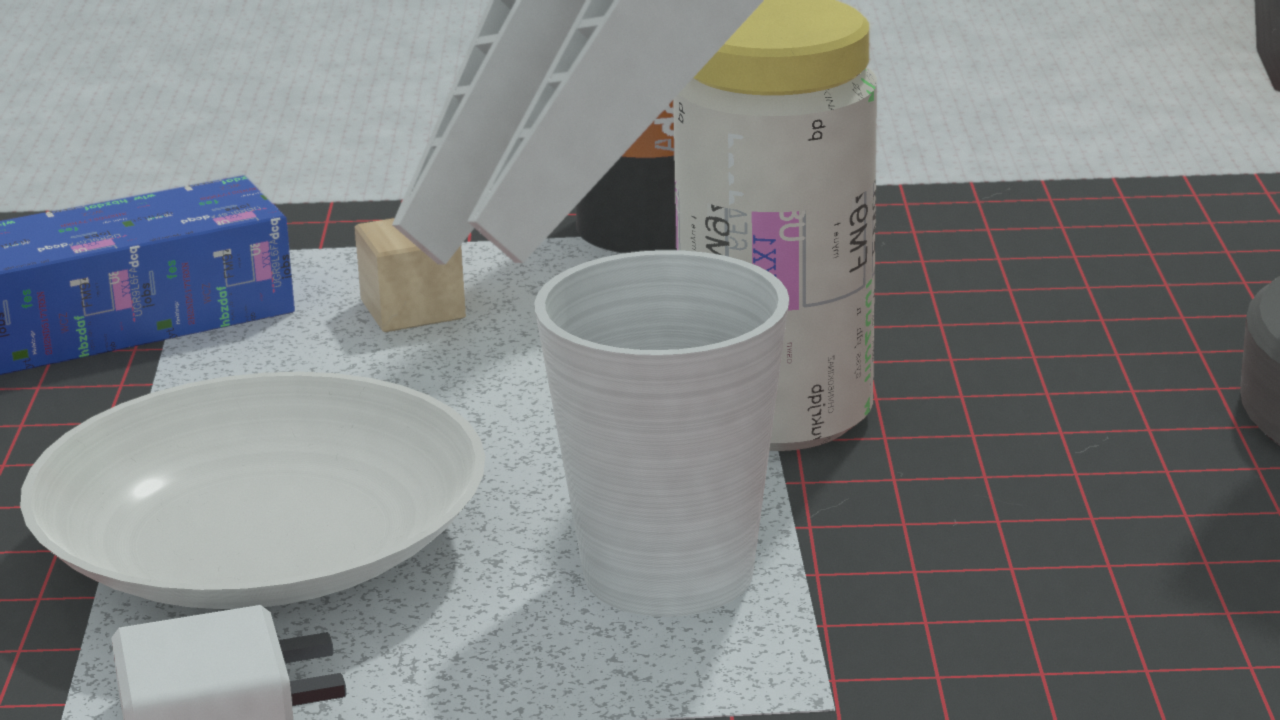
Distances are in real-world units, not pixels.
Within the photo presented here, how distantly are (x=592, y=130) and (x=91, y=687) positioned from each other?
0.312m

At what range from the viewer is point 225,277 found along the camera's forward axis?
3.026 ft

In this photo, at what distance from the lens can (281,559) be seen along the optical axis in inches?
30.23

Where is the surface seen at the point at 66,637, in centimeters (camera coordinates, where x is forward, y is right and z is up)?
(73.9, -16.6, -8.0)

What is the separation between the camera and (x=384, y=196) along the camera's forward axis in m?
3.450

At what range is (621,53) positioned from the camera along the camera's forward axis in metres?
0.472

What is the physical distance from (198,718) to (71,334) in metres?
0.269

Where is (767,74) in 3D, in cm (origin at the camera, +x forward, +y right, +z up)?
(77.2, 3.9, 8.6)

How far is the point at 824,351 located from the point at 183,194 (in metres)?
0.270

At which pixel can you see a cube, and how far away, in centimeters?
(406, 280), 91.6 centimeters

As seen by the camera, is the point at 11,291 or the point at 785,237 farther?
the point at 11,291

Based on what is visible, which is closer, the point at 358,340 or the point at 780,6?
the point at 780,6

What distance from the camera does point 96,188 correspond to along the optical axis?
350.6 cm

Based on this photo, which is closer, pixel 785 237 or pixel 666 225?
pixel 785 237

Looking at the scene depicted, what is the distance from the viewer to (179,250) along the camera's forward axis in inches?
35.84

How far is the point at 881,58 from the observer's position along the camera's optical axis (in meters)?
3.910

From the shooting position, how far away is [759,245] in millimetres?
794

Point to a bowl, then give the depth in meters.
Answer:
(253, 487), 0.810 meters

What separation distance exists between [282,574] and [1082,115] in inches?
118.97
